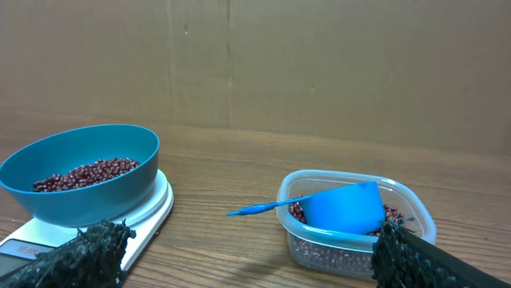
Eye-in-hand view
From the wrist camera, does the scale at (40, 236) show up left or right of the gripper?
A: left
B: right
A: left
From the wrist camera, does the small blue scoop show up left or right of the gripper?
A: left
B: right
B: right
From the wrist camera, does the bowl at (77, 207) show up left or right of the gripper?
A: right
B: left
B: left
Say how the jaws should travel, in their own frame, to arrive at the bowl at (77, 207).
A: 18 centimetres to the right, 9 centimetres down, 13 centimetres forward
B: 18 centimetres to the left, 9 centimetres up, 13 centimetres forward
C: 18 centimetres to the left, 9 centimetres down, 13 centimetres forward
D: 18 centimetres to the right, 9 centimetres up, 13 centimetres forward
C: 18 centimetres to the left, 9 centimetres down, 13 centimetres forward
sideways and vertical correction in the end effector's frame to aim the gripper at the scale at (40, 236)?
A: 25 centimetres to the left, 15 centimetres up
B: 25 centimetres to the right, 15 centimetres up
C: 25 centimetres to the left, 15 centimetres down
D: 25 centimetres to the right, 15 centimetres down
C: 25 centimetres to the left, 15 centimetres down
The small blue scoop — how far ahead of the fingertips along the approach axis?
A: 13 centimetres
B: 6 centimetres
A: 13 centimetres
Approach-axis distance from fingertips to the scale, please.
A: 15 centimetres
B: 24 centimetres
A: 15 centimetres
